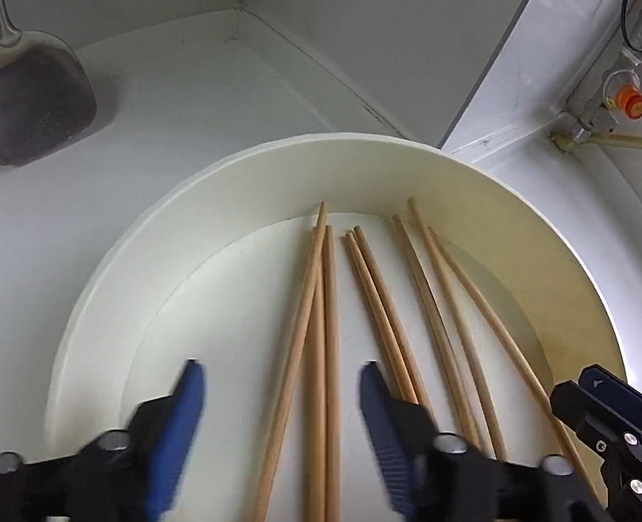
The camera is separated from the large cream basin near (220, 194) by 0.171 meters.
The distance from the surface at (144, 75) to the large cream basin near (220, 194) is 0.228 meters.
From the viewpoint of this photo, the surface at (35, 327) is 0.180 meters away.
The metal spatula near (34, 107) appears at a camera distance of 0.196 meters.
